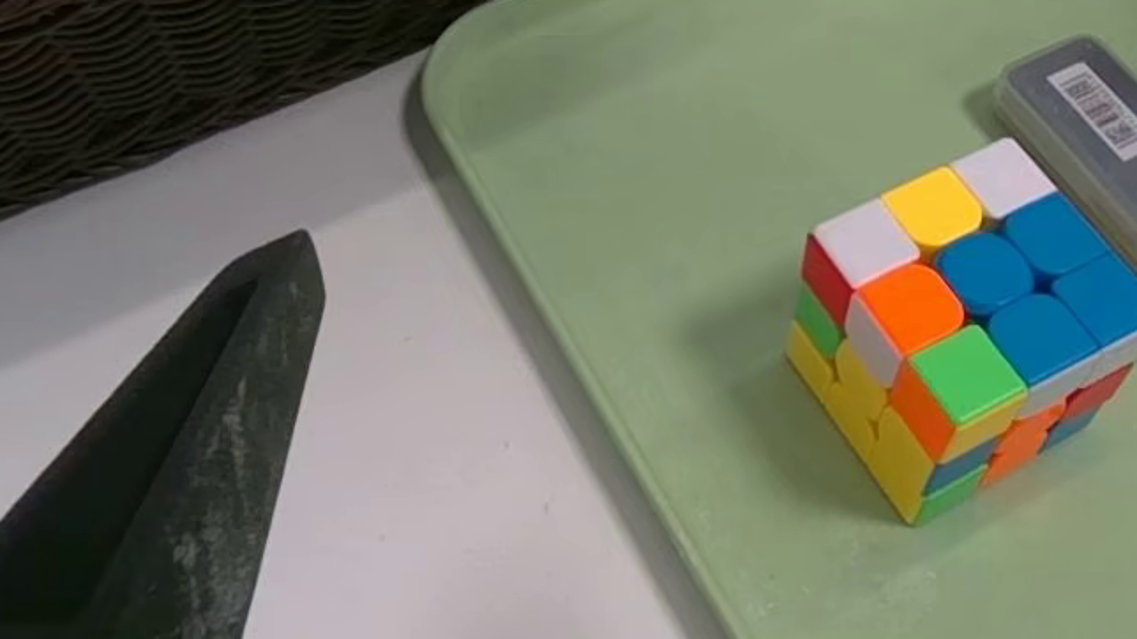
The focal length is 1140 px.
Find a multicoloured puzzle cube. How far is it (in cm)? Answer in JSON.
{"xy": [978, 318], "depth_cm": 23.5}
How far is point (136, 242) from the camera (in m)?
0.318
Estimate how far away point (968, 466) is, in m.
0.252
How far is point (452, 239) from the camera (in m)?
0.317
